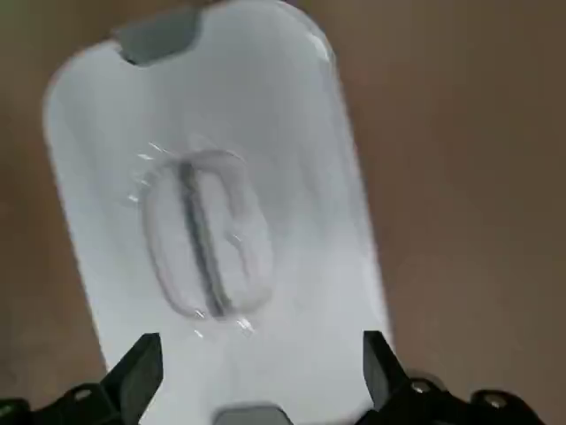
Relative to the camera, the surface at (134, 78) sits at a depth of 30.8 cm.
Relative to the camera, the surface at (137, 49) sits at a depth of 31.1 cm.
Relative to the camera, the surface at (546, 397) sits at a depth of 33.6 cm.
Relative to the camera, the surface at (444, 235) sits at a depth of 33.3 cm.
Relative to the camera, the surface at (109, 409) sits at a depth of 9.0 cm.
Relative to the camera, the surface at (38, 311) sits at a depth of 44.6 cm.
